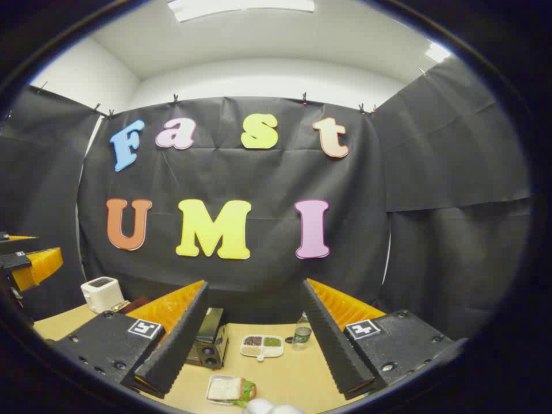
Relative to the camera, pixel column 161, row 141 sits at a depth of 79.0 centimeters.
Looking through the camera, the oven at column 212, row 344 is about 32.5 centimeters away.
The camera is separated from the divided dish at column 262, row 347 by 48.8 centimeters.
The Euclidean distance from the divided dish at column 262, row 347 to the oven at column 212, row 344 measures 27.3 centimeters.
